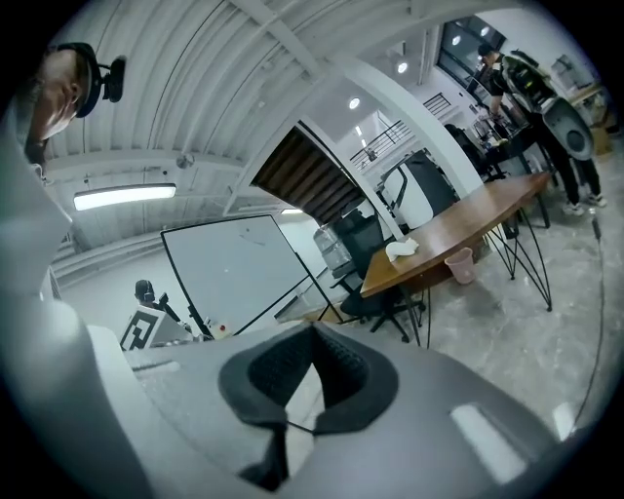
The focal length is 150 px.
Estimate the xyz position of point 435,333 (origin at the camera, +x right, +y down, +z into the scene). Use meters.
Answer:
(0.950, 0.654, 0.851)

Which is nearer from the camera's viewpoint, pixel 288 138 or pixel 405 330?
pixel 405 330

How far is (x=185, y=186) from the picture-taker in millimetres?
1779

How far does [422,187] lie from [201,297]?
8.065 feet

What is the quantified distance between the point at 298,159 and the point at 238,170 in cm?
110.7

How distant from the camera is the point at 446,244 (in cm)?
47.0

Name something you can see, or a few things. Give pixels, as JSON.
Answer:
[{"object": "pink bin", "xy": [458, 266]}]

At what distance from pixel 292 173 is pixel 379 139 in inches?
249.80

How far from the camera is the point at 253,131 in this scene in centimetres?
173.8

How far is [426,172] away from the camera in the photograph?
4.677 ft

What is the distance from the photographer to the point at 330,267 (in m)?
3.060

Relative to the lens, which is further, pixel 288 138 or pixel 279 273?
pixel 288 138

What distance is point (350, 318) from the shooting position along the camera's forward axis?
179.9cm

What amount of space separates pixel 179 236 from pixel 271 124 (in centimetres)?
191.2

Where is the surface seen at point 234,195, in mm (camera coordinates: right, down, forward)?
(-1423, -986, 2412)

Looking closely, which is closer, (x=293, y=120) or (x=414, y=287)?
(x=414, y=287)

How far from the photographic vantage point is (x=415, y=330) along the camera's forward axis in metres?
0.719

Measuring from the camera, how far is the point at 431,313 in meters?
1.054
